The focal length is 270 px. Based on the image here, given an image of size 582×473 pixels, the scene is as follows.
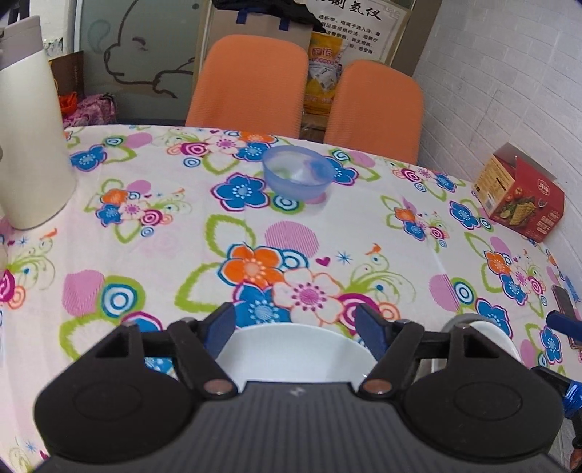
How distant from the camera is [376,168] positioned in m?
0.50

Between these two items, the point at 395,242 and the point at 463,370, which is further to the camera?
the point at 395,242

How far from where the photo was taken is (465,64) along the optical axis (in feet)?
2.57

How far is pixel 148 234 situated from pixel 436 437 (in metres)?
0.31

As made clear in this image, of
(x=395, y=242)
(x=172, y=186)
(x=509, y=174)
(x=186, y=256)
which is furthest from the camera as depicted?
(x=509, y=174)

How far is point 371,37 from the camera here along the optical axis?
1034 millimetres

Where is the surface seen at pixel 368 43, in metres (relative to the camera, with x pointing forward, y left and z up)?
(1.061, -0.341, 0.997)

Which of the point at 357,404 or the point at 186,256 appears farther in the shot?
the point at 186,256

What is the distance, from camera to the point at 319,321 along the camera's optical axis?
0.26m

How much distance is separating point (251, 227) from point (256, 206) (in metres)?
0.04

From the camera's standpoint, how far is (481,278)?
35.8cm

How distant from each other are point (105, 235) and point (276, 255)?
0.20m

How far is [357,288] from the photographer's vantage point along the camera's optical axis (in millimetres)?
294

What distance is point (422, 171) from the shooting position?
0.56m

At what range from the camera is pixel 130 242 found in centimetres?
25.8

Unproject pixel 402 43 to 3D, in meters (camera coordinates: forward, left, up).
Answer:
(1.043, -0.524, 1.022)

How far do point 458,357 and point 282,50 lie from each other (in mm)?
923

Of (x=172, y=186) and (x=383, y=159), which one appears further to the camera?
(x=383, y=159)

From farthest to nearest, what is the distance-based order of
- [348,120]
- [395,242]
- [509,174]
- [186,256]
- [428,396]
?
[348,120]
[509,174]
[395,242]
[186,256]
[428,396]

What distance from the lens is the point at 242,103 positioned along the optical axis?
0.79 m

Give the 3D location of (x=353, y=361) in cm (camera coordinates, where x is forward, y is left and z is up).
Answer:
(19.4, -4.1, -9.3)

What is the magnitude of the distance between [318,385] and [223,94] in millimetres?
909

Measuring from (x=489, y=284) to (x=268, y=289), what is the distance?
13.59 inches
